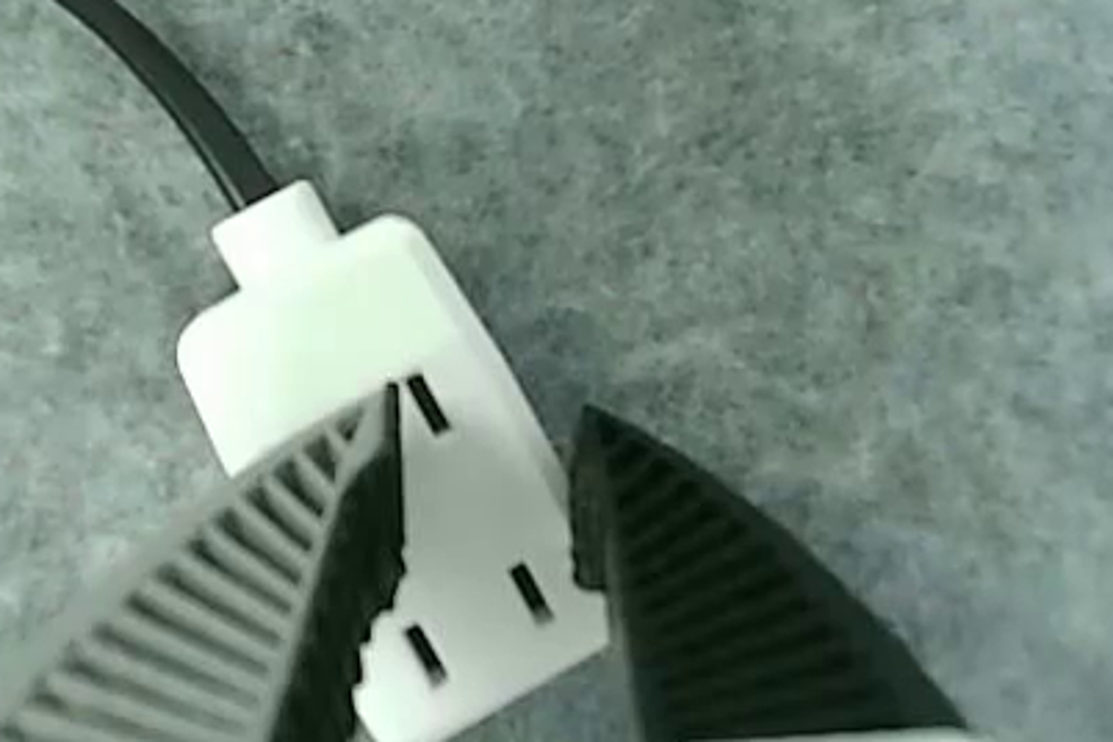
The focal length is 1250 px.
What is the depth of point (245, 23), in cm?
13.7
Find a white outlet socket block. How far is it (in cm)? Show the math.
Location: (344, 333)
Endpoints: (252, 208), (519, 696)
Size in the image = √((519 − 252)² + (696 − 208)²) = 556 px
Real size ≈ 5.7 cm
Distance from the camera = focal length × real size ÷ size in the image = 1250 × 5.7 ÷ 556 = 12.8 cm
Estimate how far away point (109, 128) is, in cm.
13.5
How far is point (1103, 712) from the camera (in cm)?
15.6
